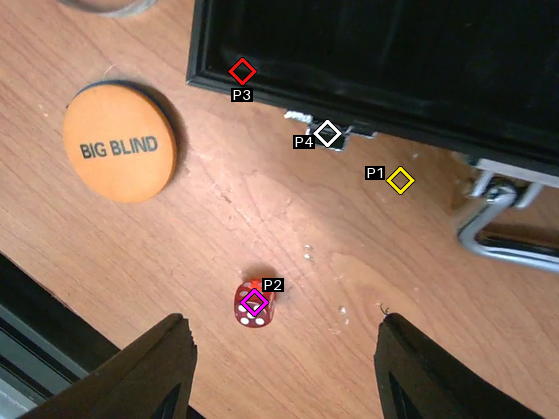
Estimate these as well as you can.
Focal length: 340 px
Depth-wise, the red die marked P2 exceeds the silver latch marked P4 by 4.6 cm.
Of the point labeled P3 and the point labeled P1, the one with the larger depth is the point labeled P1.
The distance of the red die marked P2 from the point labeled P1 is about 7.9 cm.
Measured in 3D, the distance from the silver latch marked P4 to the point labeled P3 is 3.0 cm.
